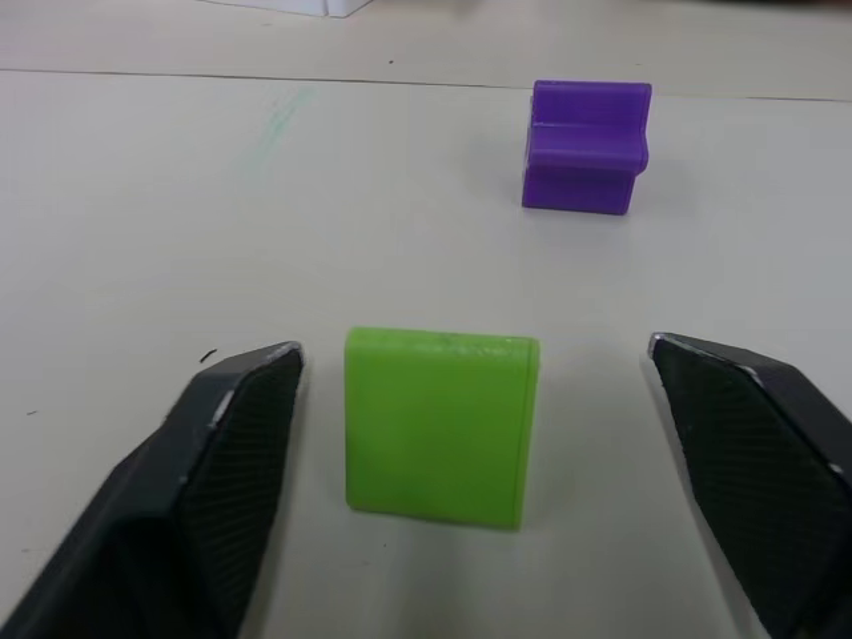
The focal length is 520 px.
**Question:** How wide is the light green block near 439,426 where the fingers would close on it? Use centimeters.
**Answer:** 2.9

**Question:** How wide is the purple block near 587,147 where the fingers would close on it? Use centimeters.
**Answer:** 3.1

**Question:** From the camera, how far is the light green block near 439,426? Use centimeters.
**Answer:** 8.2

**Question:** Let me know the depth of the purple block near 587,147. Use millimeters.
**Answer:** 135

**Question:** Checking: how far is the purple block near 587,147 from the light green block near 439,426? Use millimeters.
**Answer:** 91

